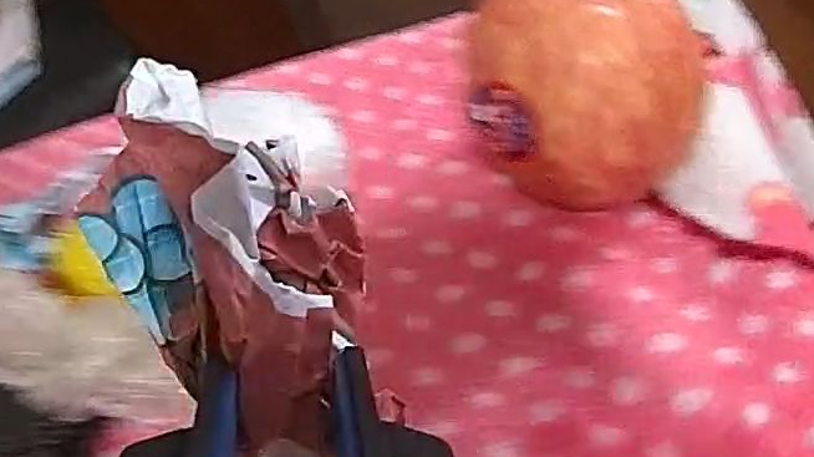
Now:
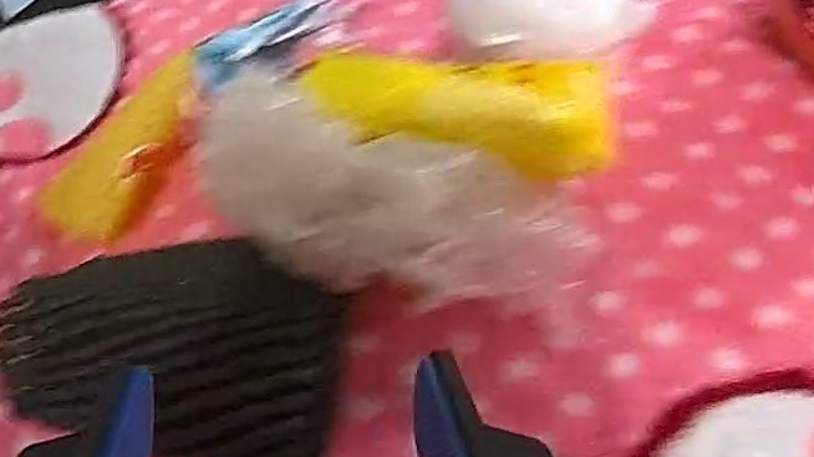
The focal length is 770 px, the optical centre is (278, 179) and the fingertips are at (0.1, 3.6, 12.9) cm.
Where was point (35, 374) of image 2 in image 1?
out of view
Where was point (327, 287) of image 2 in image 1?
[63, 419]
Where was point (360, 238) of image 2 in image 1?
[66, 386]
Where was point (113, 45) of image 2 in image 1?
out of view
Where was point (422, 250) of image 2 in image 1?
[105, 394]
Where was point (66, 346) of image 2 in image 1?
out of view
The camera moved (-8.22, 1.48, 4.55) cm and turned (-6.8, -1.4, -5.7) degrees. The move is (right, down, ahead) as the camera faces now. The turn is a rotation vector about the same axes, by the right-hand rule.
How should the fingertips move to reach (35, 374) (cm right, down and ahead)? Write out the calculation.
Match in image 1: out of view, so can't triangulate
Estimated depth ≈ 20.1 cm
Right of the camera ≈ -6.7 cm
Down from the camera ≈ 5.4 cm
From the fingertips = (right, down, depth) - fingertips = (-6.7, 5.4, 20.1) - (0.1, 3.6, 12.9) = (-6.8, 1.8, 7.2) cm
Would closing now pinch that exact spot? no
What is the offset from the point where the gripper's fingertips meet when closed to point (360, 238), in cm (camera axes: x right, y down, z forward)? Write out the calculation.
Match in image 1: (66, 386)
Lens distortion: small
Without the rotation = (66, 386) rotated by (6.8, 1.4, 5.7) degrees = (76, 269)
Disparity in x = 76 - 360 = -284 px
Pixels from centre = 76 - 278 = -202 px
Depth = (focal length * move right - pixels from centre * move ahead) / disparity = (770 * (-8.22) - (-202) * 4.55) / (-284) = (-6329.4 - (-919.1)) / (-284) = -5410.3 / (-284) = 19.1 cm
Right of the camera = (x - centre x) * depth / focal length = (360 - 278) * 19.1 / 770 = 2.0 cm
Down from the camera = (y - centre y) * depth / focal length = (238 - 179) * 19.1 / 770 = 1.5 cm
From the fingertips = (right, down, depth) - fingertips = (2.0, 1.5, 19.1) - (0.1, 3.6, 12.9) = (1.9, -2.1, 6.2) cm
Would closing now pinch that exact spot? no
